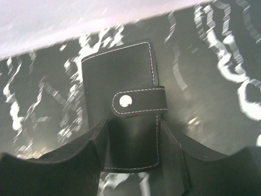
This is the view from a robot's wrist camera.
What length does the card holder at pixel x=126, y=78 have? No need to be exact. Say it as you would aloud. ten centimetres
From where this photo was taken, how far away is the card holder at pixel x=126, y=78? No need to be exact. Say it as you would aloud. fourteen centimetres
